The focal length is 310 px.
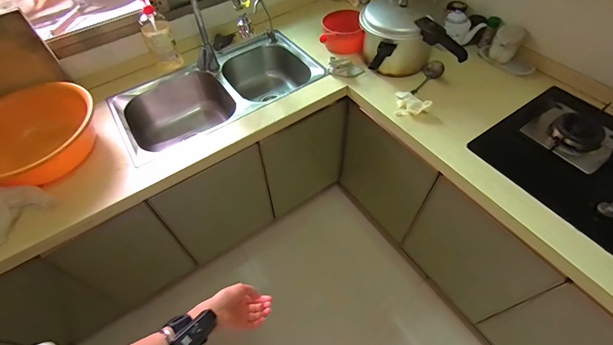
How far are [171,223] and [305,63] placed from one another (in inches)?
34.71

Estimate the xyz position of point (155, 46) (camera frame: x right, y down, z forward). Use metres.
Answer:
(-0.560, -0.467, 1.122)

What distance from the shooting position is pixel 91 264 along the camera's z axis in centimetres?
124.3

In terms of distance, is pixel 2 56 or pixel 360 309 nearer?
pixel 2 56

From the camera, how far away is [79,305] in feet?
4.192

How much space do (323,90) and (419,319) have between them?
4.167 feet

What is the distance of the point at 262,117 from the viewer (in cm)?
103.9

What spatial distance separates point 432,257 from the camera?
1642 millimetres

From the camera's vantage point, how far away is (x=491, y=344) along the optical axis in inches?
56.69

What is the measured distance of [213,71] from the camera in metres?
1.189

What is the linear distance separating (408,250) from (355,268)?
33.0 centimetres

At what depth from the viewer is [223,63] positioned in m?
1.211

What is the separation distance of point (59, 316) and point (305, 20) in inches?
63.91

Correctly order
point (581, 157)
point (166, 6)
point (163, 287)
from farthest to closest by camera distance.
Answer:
point (163, 287) > point (166, 6) > point (581, 157)

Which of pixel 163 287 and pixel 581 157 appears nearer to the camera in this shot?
pixel 581 157

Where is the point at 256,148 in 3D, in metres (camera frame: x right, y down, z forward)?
(-0.182, -0.087, 1.131)

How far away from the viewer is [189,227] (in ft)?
4.525

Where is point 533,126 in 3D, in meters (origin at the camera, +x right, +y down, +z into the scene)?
(0.676, -0.139, 0.971)

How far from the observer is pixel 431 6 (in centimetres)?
121.7

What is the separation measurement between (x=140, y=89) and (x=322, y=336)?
60.56 inches

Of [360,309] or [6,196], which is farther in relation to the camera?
[360,309]

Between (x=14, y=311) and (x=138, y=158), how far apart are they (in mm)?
825

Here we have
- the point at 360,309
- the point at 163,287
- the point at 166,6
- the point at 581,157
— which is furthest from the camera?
the point at 360,309
